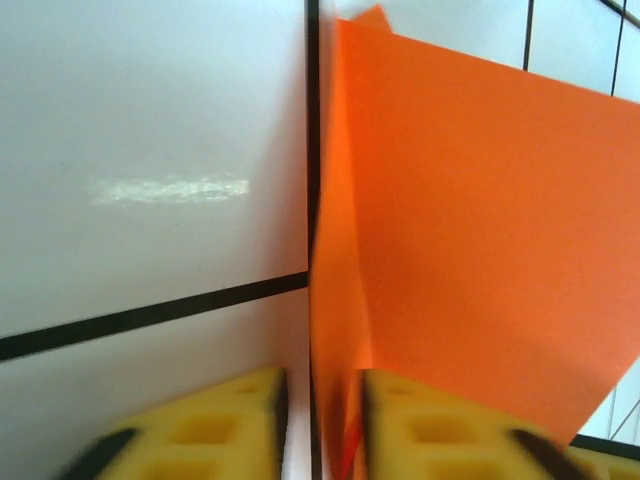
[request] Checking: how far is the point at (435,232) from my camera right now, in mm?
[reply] about 98 mm
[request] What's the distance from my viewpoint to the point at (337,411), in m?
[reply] about 0.105 m
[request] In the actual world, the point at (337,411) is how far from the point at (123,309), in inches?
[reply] about 2.5 in
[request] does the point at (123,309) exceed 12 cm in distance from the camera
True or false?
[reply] false
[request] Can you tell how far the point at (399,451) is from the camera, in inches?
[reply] about 2.4 in
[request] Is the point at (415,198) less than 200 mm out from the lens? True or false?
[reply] true
